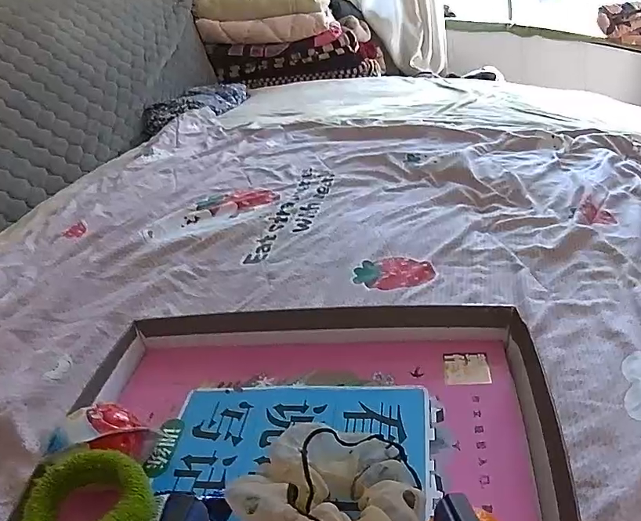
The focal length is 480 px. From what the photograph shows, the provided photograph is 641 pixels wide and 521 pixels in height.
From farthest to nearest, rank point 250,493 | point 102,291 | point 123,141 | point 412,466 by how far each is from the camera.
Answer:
point 123,141, point 102,291, point 412,466, point 250,493

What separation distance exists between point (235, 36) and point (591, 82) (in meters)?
2.004

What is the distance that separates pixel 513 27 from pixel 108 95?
225.0 centimetres

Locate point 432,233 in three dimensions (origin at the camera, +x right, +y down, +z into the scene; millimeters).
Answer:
(119, -31, 509)

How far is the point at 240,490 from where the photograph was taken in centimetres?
17.8

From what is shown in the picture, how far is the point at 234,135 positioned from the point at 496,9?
2.760 m

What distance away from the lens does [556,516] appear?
0.630 feet

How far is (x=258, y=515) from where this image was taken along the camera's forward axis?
0.166 metres

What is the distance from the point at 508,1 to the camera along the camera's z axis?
280.5 cm

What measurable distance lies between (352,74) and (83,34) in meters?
1.057

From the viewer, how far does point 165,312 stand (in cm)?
43.3

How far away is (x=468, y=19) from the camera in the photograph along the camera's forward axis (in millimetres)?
2509

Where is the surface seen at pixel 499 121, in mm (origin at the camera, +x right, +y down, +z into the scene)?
(385, -326, 989)

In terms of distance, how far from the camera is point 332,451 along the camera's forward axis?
0.744ft

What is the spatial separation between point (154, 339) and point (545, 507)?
0.320m

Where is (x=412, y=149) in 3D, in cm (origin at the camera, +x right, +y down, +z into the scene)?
(14.4, -18.3, 75.2)

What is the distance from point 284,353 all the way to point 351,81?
1452mm

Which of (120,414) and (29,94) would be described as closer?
(120,414)

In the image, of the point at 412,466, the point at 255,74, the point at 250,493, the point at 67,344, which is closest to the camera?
the point at 250,493

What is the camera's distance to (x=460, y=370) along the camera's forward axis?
1.033 ft

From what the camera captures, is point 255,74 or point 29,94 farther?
point 255,74

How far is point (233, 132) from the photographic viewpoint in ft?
3.242

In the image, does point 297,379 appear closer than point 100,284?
Yes
